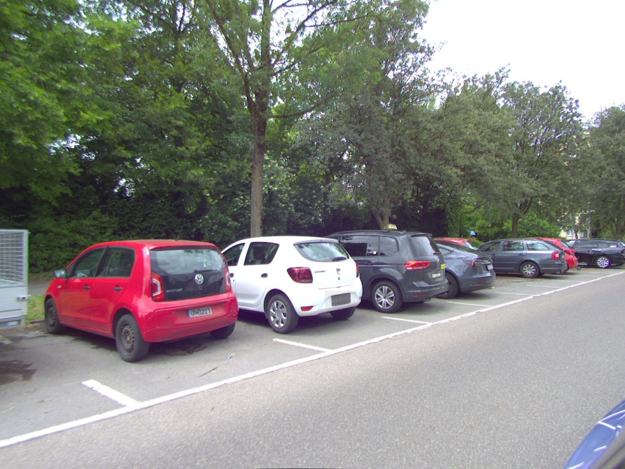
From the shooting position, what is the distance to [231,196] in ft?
53.9

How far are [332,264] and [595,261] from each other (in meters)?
19.3

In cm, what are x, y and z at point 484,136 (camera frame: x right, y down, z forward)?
(674, -371, 1542)

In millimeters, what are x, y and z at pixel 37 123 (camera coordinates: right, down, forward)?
(-7544, -2924, 10332)

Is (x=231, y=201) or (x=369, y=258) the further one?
(x=231, y=201)

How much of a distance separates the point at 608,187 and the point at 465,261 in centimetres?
2114

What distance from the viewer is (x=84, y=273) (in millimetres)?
5828

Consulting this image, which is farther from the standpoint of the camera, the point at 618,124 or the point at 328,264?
the point at 618,124

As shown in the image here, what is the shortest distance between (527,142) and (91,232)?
73.1 feet

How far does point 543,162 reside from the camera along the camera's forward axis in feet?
70.4

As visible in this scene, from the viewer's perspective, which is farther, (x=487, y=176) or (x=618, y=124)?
(x=618, y=124)

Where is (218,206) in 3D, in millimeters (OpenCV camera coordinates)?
(-4070, -1181, 16690)

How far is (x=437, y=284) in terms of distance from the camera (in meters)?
7.74

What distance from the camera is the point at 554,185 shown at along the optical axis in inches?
792

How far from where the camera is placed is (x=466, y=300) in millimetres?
9233

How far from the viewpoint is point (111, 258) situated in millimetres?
5270

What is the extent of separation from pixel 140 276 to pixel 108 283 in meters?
0.67

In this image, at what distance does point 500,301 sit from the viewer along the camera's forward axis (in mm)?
9116

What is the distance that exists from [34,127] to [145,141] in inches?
178

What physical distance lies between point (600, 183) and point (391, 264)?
76.4 feet

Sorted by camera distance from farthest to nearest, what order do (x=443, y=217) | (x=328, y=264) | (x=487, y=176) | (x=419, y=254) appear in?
1. (x=443, y=217)
2. (x=487, y=176)
3. (x=419, y=254)
4. (x=328, y=264)

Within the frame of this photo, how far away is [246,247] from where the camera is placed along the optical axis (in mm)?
7015

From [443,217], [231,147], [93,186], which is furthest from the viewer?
[443,217]
